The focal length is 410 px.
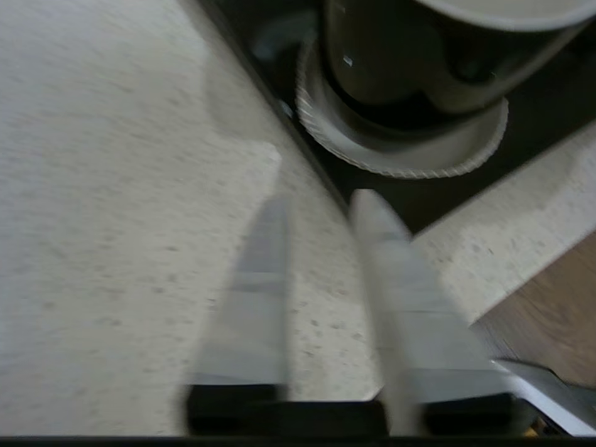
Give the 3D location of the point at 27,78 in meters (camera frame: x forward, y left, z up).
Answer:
(0.216, 0.147, 0.079)

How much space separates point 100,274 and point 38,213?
4.5 cm

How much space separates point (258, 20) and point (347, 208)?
12.7cm

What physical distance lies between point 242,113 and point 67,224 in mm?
104

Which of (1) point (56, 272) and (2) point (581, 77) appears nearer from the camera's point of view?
(1) point (56, 272)

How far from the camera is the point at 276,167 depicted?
21.0 centimetres

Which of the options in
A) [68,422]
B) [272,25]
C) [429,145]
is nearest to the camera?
[68,422]

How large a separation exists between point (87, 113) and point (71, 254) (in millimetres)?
78

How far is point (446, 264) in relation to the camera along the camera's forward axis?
0.657ft

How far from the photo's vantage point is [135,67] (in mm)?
224

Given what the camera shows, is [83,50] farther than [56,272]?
Yes

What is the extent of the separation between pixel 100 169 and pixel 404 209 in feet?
0.499

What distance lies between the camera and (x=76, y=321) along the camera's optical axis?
0.577 feet

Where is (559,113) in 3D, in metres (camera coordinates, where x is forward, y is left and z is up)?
(0.227, -0.143, 0.060)

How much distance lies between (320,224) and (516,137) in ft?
0.379

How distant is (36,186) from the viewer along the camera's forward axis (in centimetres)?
19.6

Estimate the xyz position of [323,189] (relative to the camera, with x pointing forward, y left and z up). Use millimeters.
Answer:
(207, -13, 17)

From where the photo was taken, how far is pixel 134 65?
22.4cm

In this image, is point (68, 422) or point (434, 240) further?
point (434, 240)

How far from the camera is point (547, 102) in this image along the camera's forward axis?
0.753 feet

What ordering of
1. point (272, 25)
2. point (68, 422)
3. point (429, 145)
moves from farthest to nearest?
point (272, 25) → point (429, 145) → point (68, 422)

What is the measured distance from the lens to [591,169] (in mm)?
227

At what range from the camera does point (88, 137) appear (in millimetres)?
207
